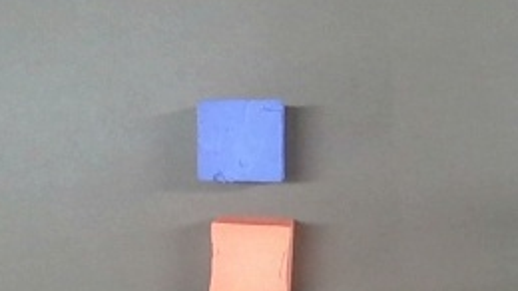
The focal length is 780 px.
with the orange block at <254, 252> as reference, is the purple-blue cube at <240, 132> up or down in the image up
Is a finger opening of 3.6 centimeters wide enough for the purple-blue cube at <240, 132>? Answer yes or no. no
